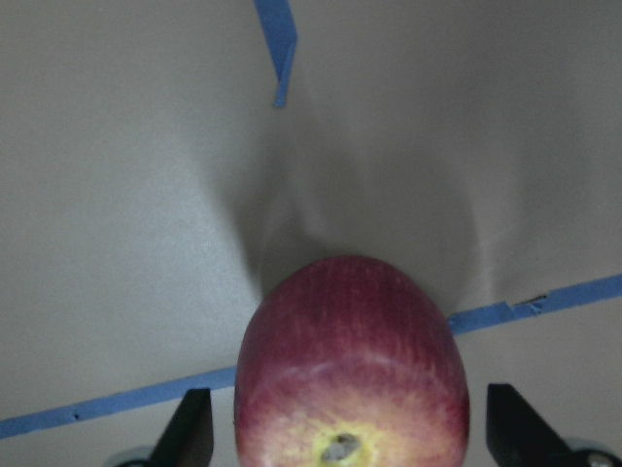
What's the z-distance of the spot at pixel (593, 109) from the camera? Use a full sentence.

From the lens, the spot at pixel (593, 109) is about 14.6 centimeters away.

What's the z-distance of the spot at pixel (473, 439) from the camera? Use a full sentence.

From the lens, the spot at pixel (473, 439) is about 20.1 centimeters away.

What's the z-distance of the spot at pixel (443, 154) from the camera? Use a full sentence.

From the lens, the spot at pixel (443, 154) is about 15.3 centimeters away.

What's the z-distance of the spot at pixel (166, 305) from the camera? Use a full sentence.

From the lens, the spot at pixel (166, 305) is about 17.9 centimeters away.

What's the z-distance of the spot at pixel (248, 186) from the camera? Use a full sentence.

From the lens, the spot at pixel (248, 186) is about 15.9 centimeters away.

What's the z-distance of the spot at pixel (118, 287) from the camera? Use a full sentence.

From the lens, the spot at pixel (118, 287) is about 17.6 centimeters away.

